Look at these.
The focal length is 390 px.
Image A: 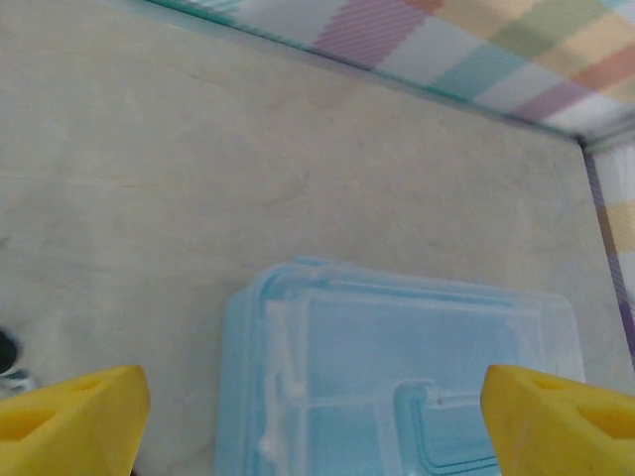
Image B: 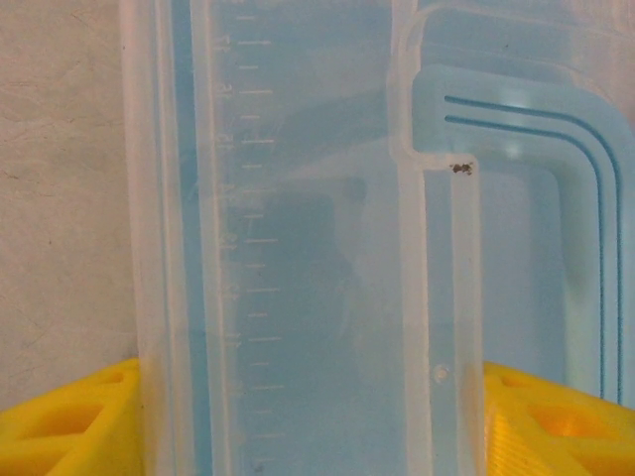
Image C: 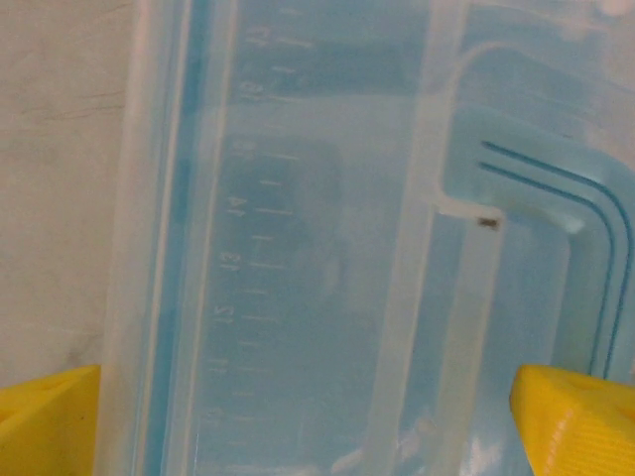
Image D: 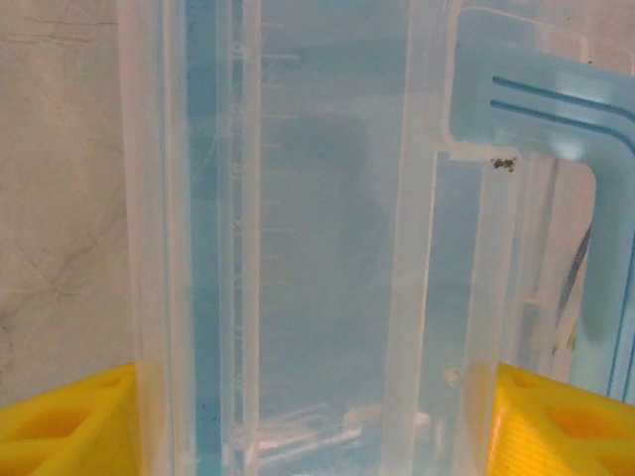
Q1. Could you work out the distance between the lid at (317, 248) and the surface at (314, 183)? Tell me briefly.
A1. Approximately 1.4 in.

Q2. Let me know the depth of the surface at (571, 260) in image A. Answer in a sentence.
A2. It's about 22.7 in away.

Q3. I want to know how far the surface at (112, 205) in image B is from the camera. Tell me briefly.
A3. 7.2 in, roughly.

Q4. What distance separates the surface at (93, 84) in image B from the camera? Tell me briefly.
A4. Somewhere near 7.1 in.

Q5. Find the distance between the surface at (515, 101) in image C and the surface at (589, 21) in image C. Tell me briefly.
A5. Roughly 2.4 in.

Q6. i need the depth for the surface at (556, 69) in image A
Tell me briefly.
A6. Around 19.5 in.

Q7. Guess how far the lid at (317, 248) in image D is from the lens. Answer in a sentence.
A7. It's 8.5 in away.

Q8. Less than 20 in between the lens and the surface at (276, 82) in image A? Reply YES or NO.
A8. YES.

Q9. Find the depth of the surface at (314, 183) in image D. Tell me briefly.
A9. Around 8.3 in.

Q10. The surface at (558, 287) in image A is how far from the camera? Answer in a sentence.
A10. The camera is 21.4 in from the surface at (558, 287) in image A.

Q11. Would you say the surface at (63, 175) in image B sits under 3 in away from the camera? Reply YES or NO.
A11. NO.

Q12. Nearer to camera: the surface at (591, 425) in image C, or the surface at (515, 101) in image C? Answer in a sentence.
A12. The surface at (591, 425) in image C is closer to the camera.

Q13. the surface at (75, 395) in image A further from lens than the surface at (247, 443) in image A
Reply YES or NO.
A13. NO.

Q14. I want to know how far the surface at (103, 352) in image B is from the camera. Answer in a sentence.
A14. The depth is 7.3 in.

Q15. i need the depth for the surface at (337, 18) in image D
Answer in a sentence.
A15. I'd say 7.8 in.

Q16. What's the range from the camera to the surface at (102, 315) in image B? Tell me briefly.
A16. Somewhere near 7.3 in.

